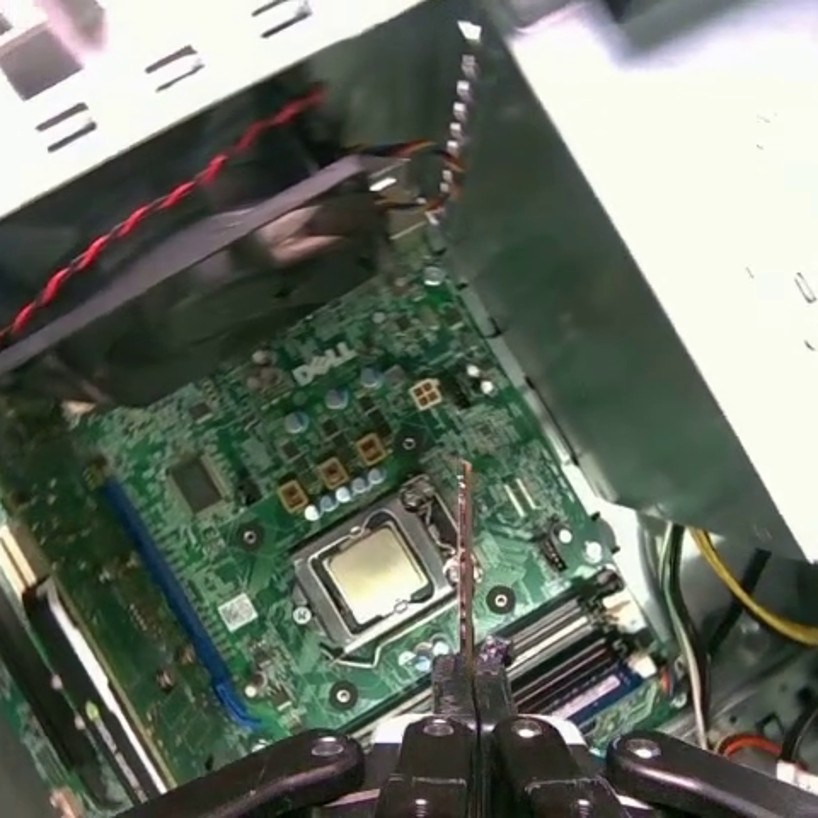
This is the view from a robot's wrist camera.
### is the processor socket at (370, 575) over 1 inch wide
yes

